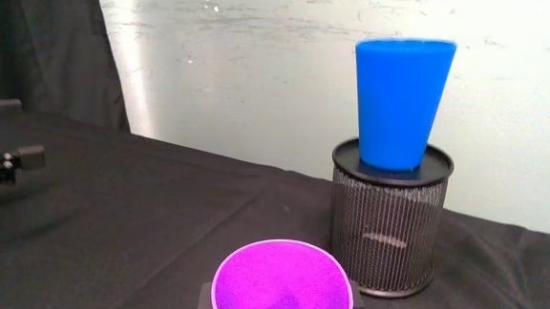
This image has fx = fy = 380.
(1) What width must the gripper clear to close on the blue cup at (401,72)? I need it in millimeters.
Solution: 50 mm.
